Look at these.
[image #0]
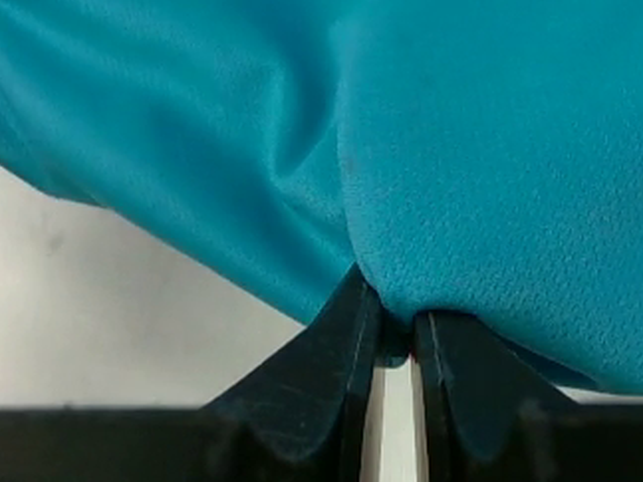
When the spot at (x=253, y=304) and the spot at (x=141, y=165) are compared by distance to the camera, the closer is the spot at (x=141, y=165).
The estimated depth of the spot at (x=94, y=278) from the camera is 31.1 centimetres.
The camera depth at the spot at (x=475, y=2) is 17.9 centimetres.
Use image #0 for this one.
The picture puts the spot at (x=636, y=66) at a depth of 15.5 centimetres.
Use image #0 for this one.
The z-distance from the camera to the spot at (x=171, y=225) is 17.9 centimetres.
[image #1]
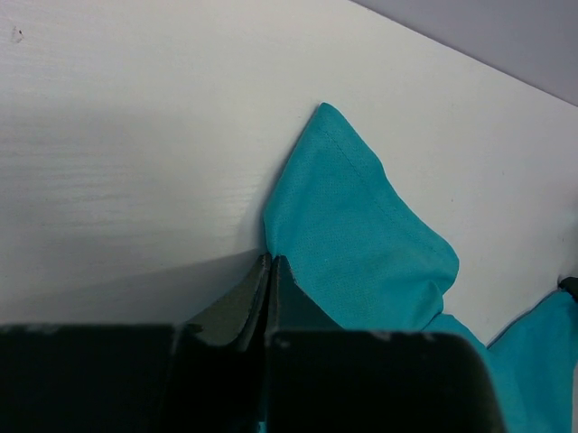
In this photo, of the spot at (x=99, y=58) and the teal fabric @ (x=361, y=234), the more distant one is the teal fabric @ (x=361, y=234).
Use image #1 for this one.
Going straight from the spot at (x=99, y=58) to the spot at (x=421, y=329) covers 22.0 centimetres.
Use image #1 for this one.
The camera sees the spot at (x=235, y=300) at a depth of 9.3 centimetres.
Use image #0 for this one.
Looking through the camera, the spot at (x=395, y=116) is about 15.4 centimetres away.
